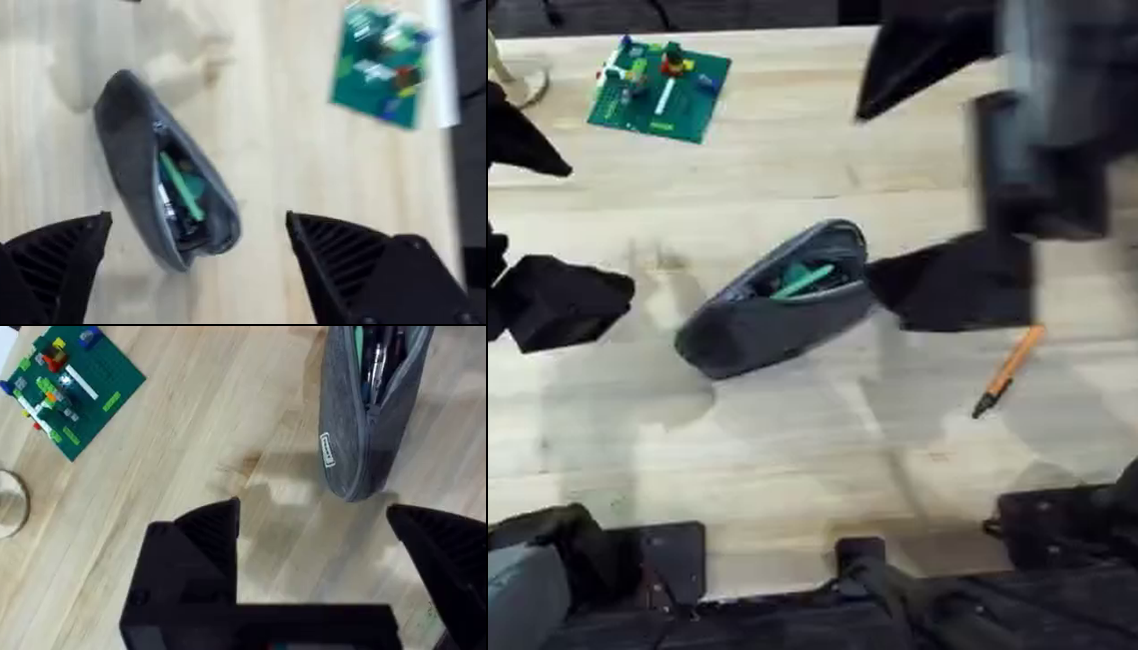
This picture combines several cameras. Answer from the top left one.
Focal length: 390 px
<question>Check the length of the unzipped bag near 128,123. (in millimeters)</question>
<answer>Roughly 229 mm at its longest.</answer>
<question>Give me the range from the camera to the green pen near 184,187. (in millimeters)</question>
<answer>Depth: 459 mm.</answer>
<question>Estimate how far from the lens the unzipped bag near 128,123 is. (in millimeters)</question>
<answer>Roughly 416 mm from the viewpoint.</answer>
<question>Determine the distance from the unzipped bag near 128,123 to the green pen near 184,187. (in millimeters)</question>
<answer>Approximately 99 mm.</answer>
